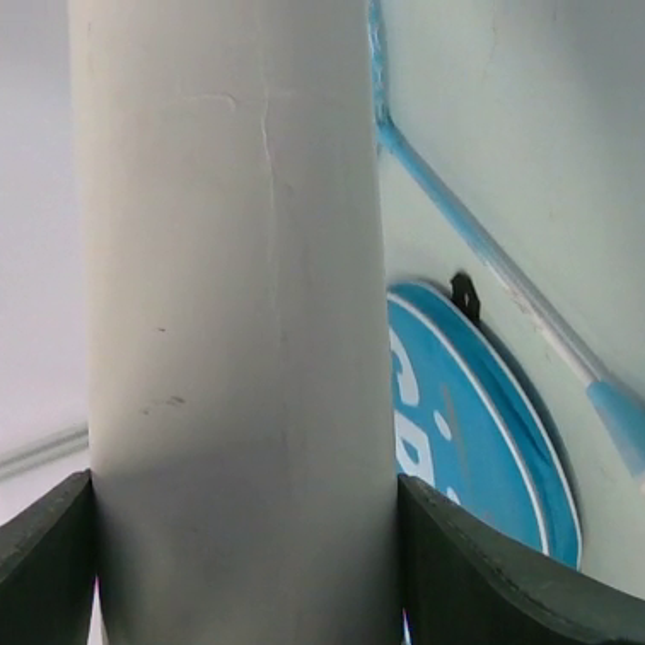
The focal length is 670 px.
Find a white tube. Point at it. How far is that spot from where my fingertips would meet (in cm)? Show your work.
Where the fingertips would meet: at (251, 490), depth ~ 14.9 cm
White tube: at (243, 418), depth ~ 11.3 cm
Ahead = object depth - fingertip depth = 11.3 - 14.9 = -3.6 cm
Right of the fingertips ~ -0.1 cm
Down from the fingertips ~ -1.6 cm
Distance = sqrt(ahead**2 + right**2 + down**2) = sqrt((-3.6)**2 + (-0.1)**2 + (-1.6)**2) = 3.9 cm
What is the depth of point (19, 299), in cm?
75.1
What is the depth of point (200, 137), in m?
0.113
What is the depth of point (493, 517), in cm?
42.6
